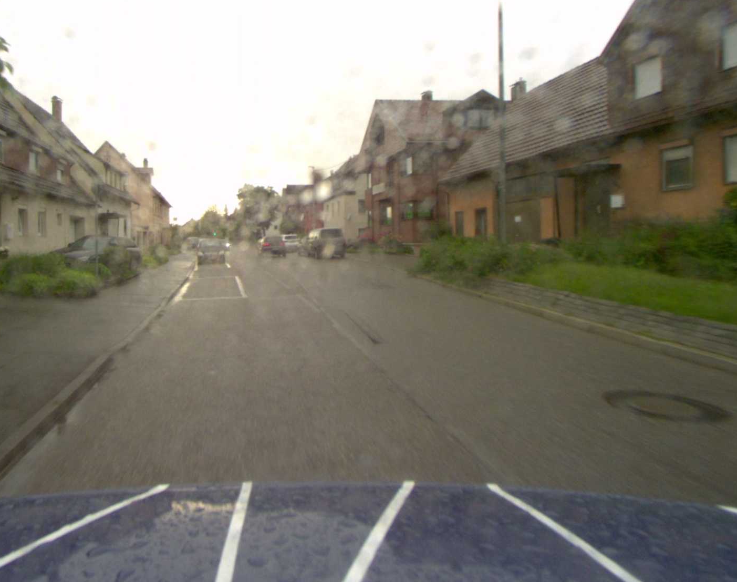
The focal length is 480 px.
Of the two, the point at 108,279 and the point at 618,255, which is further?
the point at 618,255

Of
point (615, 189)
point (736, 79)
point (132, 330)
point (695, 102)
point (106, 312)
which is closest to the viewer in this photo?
point (132, 330)

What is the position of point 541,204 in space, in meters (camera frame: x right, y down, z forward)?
(6.12, -3.34, 19.89)

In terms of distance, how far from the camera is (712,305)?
808 cm

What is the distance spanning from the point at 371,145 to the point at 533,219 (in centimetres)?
1879

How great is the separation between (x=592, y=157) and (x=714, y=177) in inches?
156

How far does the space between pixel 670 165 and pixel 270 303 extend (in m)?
11.4

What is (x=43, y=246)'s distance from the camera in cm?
1532

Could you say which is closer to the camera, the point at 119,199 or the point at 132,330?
the point at 132,330

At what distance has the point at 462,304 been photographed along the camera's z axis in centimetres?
1129

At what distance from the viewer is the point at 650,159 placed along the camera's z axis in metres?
15.5

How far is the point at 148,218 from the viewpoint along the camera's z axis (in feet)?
136

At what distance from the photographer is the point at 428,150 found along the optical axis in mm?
30880

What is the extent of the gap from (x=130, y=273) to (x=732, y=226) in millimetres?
17555

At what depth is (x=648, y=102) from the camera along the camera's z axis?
1525cm

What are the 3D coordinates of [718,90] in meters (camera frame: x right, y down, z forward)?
(8.06, -4.91, 13.52)

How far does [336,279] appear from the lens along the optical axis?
17559mm

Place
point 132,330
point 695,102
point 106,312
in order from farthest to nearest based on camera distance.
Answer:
point 695,102, point 106,312, point 132,330

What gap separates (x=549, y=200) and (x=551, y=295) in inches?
414

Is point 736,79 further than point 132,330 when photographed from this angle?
Yes

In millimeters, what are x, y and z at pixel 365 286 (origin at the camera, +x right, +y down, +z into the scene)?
(-250, -177, 15122)

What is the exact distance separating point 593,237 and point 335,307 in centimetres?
897

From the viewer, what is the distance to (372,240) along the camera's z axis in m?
37.3
